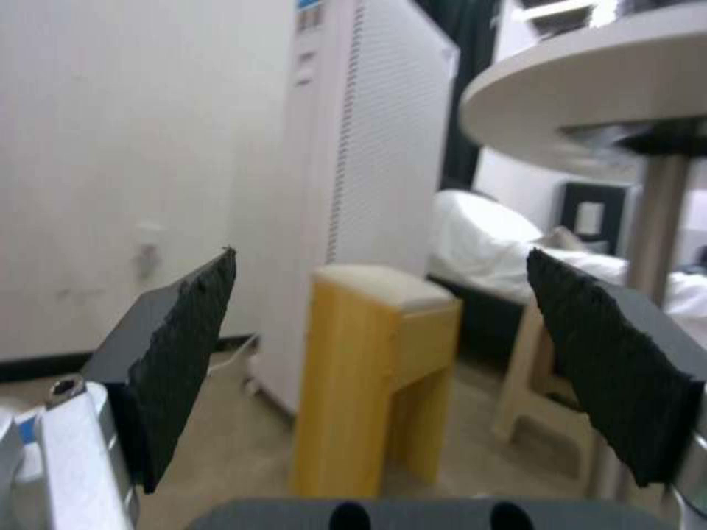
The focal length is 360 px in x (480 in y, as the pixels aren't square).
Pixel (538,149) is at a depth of 0.798 metres.
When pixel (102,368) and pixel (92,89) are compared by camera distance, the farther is pixel (92,89).
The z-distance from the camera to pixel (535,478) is 1.138 metres.
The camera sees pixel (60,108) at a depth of 1.027 metres.
